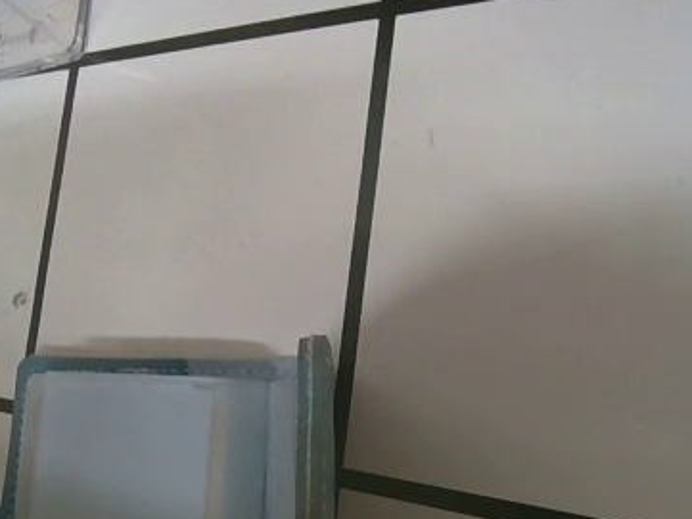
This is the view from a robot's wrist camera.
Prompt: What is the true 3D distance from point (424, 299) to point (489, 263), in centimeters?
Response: 1.5 centimeters

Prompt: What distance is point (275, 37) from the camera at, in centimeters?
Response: 18.1 centimeters

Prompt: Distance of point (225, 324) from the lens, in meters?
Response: 0.173 meters

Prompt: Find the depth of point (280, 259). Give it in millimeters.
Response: 169 millimeters

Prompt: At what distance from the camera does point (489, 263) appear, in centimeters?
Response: 14.5 centimeters

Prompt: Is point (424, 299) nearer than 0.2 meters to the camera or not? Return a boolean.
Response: True

